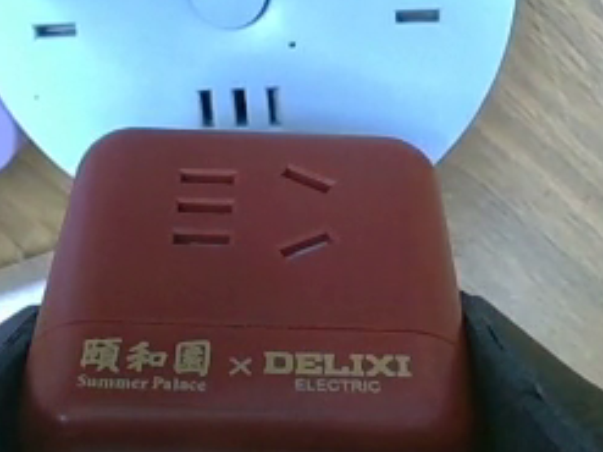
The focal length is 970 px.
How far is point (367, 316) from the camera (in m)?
0.121
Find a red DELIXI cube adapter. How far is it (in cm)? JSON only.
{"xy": [245, 419], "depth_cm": 11.0}
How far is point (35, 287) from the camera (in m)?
0.207
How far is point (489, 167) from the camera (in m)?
0.208
